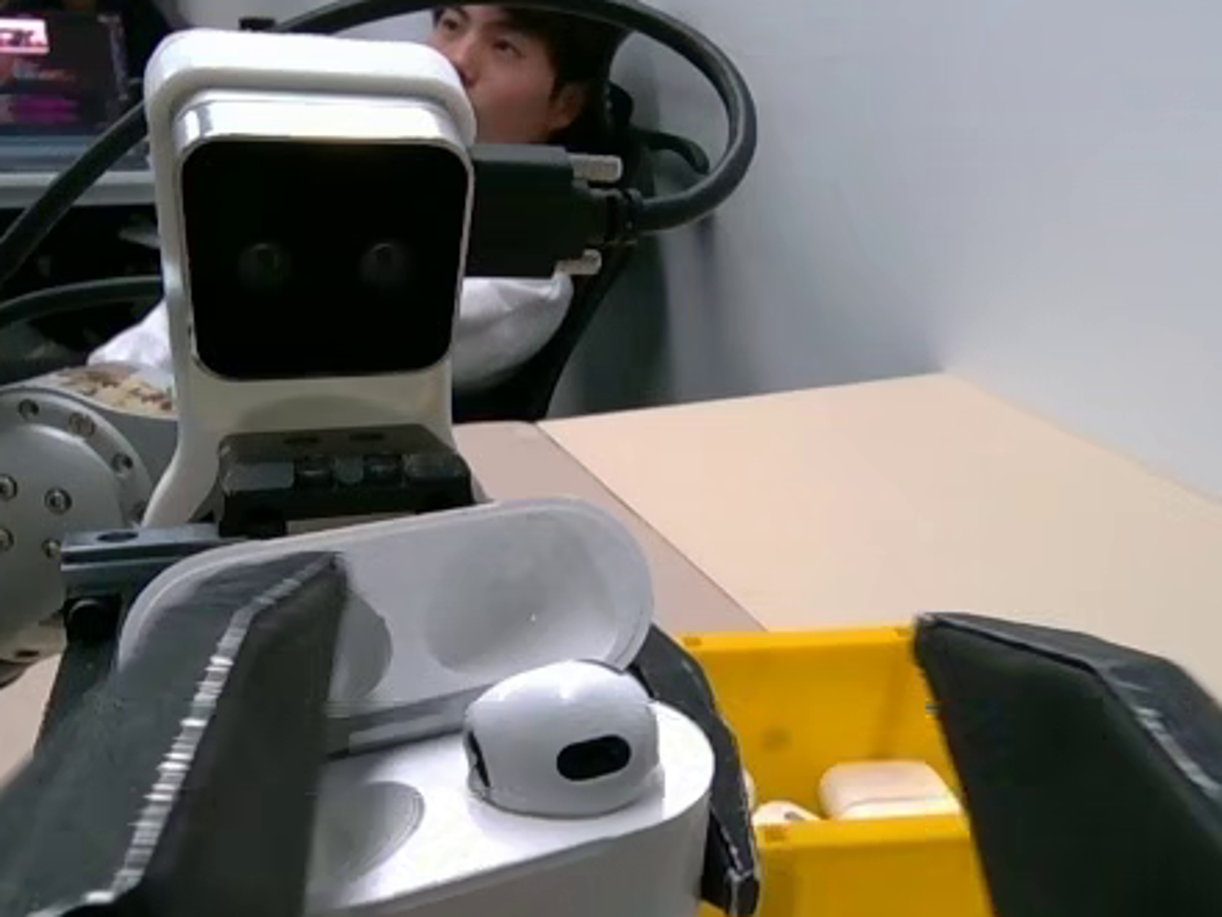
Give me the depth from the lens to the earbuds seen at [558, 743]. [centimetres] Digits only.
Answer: 10.4
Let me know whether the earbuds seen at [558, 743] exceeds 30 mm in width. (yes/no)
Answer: No.
